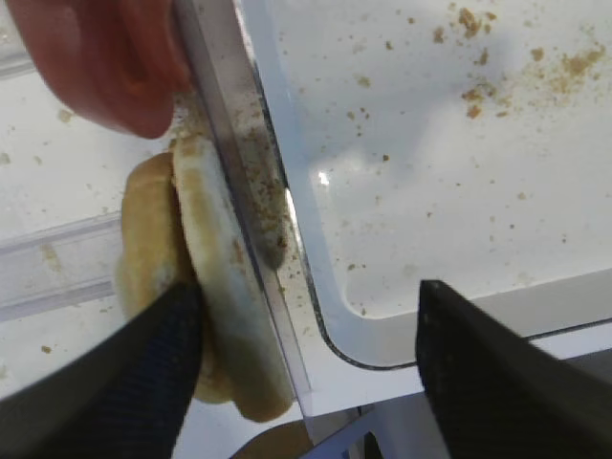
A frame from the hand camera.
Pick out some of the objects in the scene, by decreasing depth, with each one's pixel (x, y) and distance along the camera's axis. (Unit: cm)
1. white tray: [63, 175]; 20.1 cm
2. white tray: [466, 144]; 20.1 cm
3. white tray: [14, 59]; 18.4 cm
4. red tomato: [118, 64]; 13.0 cm
5. bread slice: [155, 258]; 12.5 cm
6. bread slice: [251, 354]; 12.2 cm

